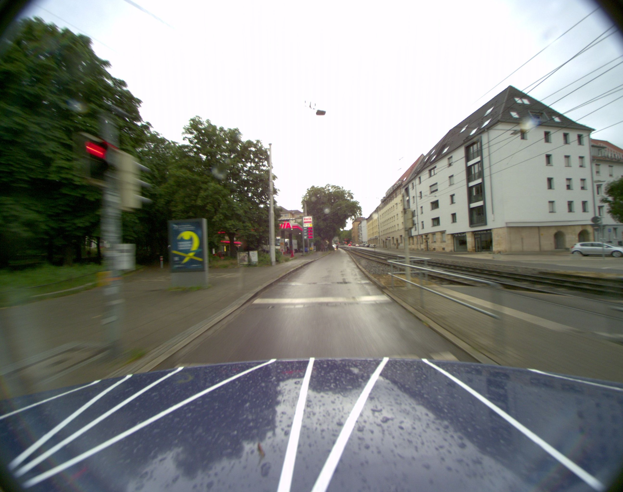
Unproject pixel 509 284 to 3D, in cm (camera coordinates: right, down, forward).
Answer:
(791, 146, 881)

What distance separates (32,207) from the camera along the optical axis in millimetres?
13091

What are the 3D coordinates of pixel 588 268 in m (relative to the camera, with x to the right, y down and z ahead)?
(18.37, 1.35, 14.55)

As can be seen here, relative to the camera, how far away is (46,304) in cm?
694

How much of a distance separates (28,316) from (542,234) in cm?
5016

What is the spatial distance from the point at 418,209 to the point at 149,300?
4929 centimetres

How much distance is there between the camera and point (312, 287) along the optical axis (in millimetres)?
9137

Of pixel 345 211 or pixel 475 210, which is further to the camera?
pixel 345 211

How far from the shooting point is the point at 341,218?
6112 centimetres

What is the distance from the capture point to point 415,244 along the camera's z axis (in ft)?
162

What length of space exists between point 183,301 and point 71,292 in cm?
503

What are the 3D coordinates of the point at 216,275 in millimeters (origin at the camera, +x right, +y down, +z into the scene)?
(-5704, 1584, 12919)

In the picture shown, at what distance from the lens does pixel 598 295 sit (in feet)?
24.3

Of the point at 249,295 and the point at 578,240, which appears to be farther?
the point at 578,240

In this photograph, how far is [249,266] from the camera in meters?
16.9

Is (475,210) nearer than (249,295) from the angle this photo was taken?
No

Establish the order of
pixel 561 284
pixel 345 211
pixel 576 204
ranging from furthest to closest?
1. pixel 345 211
2. pixel 576 204
3. pixel 561 284

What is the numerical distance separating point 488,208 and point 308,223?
2560cm

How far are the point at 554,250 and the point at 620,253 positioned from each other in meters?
10.5

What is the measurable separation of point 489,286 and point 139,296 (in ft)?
42.3

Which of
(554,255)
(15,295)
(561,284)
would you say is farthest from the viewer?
(554,255)

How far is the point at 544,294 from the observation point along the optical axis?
734 centimetres

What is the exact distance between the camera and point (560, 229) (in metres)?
29.2
